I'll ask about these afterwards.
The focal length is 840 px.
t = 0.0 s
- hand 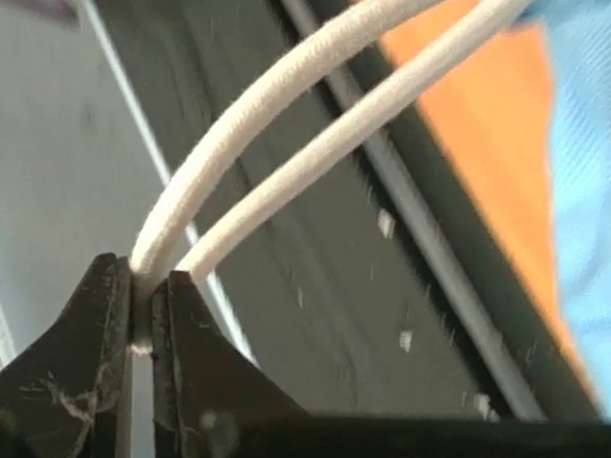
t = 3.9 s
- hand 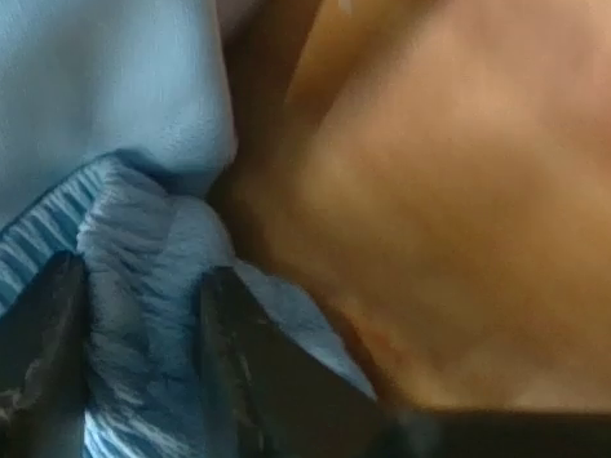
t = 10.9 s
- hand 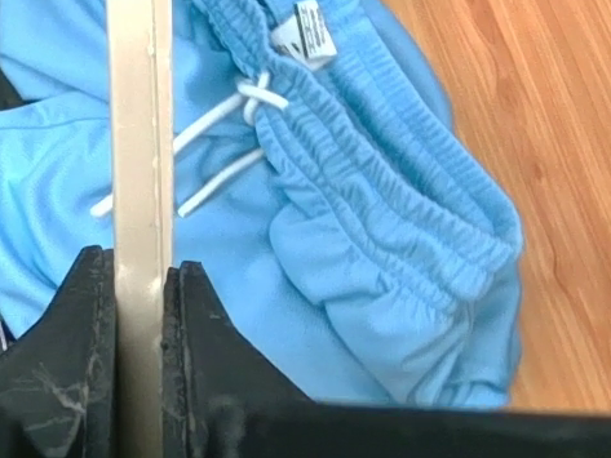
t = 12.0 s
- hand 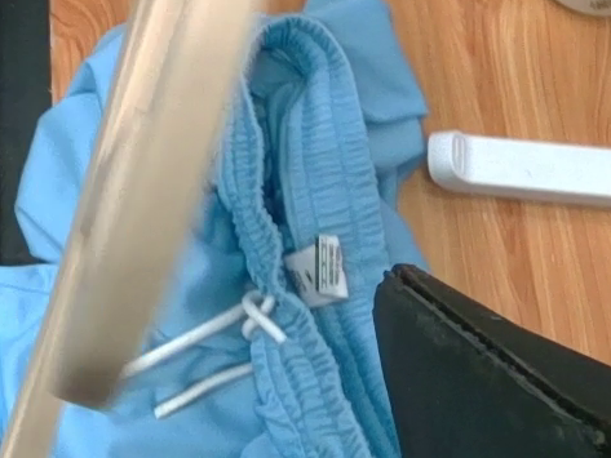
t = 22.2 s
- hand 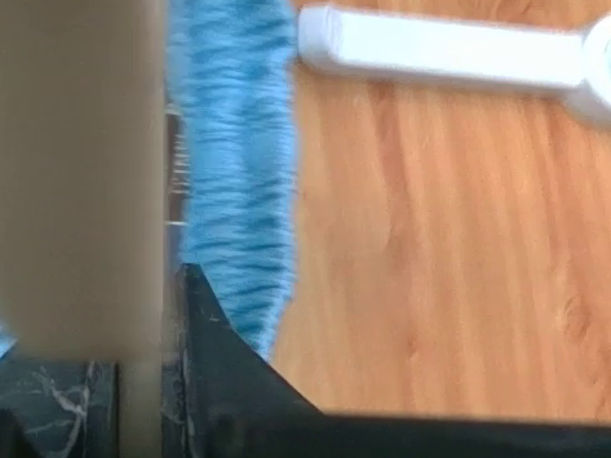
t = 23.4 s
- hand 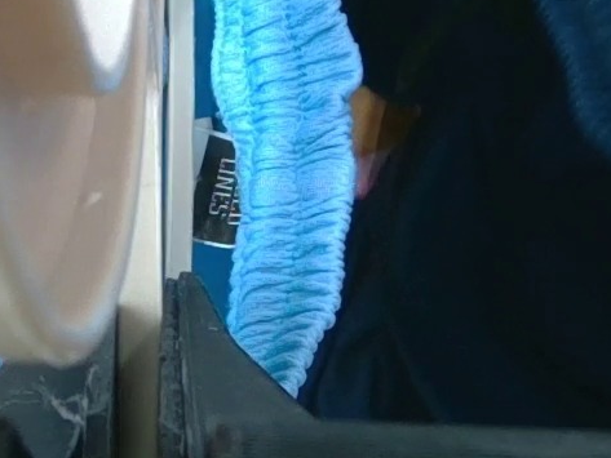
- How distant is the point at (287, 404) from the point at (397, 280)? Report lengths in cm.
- 42 centimetres
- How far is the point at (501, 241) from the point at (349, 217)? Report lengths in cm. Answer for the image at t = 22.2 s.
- 9 centimetres
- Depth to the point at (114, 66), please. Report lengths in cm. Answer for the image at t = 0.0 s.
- 45 centimetres
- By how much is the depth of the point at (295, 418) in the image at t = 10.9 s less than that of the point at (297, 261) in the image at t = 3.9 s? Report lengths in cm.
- 12 centimetres
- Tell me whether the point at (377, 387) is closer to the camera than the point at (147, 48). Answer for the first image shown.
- Yes
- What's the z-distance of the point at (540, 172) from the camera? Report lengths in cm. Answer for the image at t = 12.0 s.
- 50 centimetres
